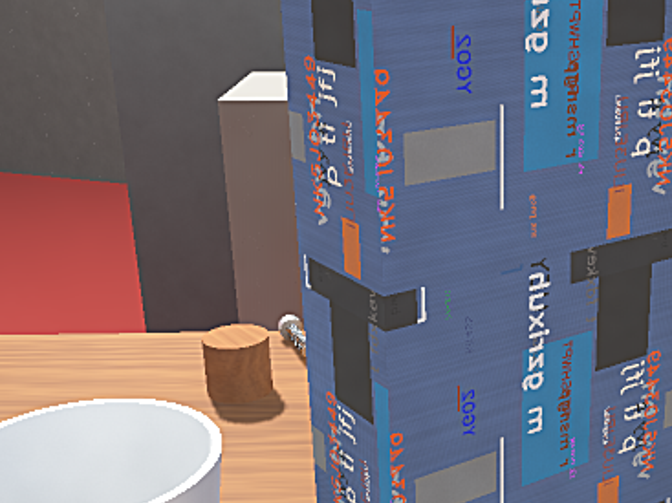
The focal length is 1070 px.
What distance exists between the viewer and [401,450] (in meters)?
0.317

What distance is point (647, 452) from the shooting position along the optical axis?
0.371m

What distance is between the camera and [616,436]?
0.361 meters

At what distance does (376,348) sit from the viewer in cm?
31.0

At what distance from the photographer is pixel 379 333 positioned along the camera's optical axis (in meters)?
0.306

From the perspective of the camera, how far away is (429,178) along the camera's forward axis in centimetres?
29.8

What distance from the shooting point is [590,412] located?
0.352 metres

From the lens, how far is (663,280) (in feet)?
1.161

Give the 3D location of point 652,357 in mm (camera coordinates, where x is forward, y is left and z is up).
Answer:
(360, -109, -36)

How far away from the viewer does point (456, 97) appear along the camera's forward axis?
0.296 metres
